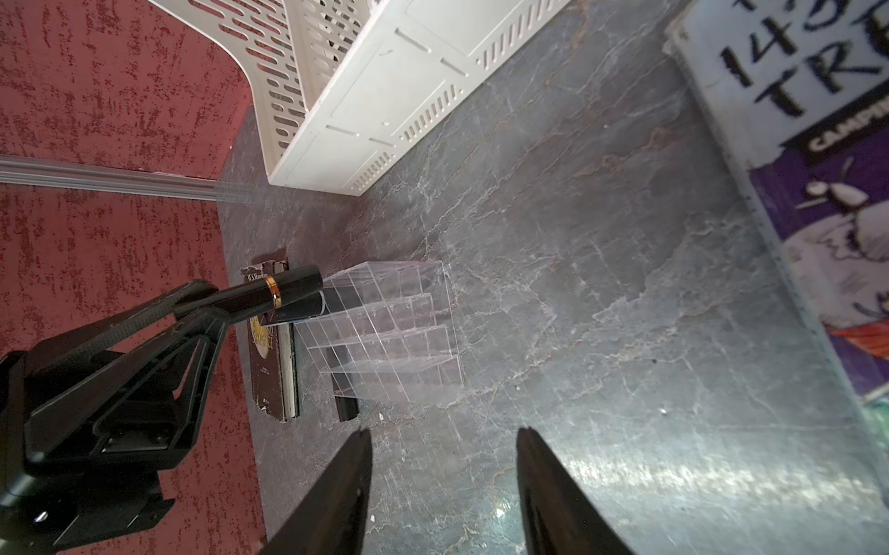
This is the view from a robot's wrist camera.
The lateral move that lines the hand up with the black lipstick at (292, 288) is 9.6 centimetres to the left.
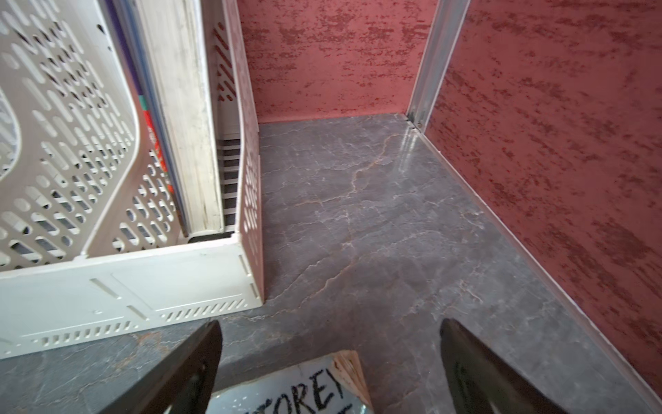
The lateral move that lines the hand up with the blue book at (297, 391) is 1.7 centimetres to the left.
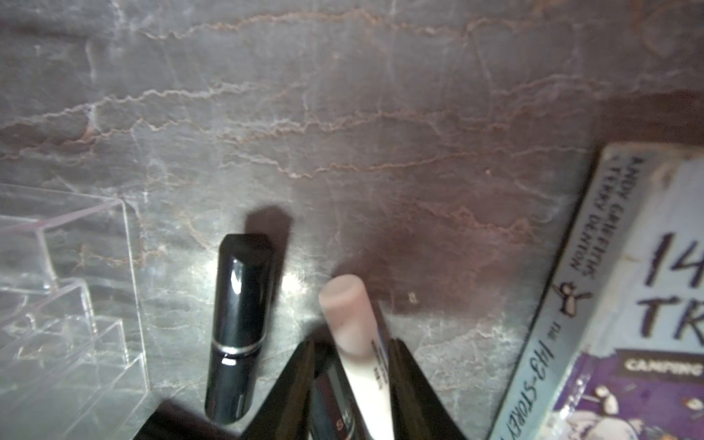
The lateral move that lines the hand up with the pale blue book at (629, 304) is 9.3 centimetres to the right.
